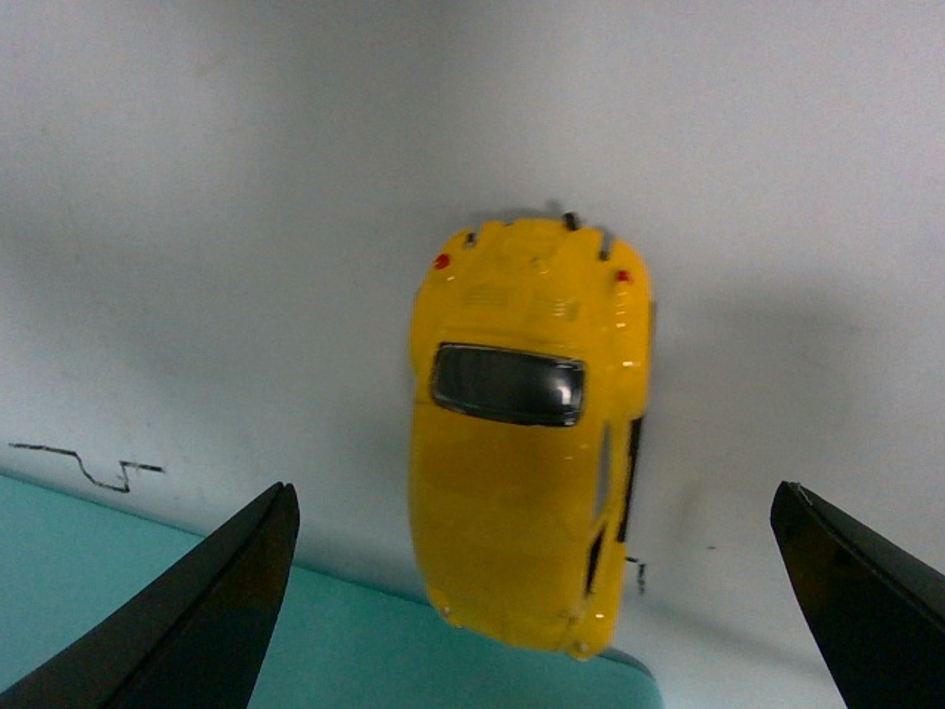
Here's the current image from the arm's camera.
The left-right offset of the toy at (533, 324) with respect to the end effector is 0.001 meters to the right.
Along the gripper's pointing direction, the toy at (533, 324) lies ahead of the fingertips by 0.008 meters.
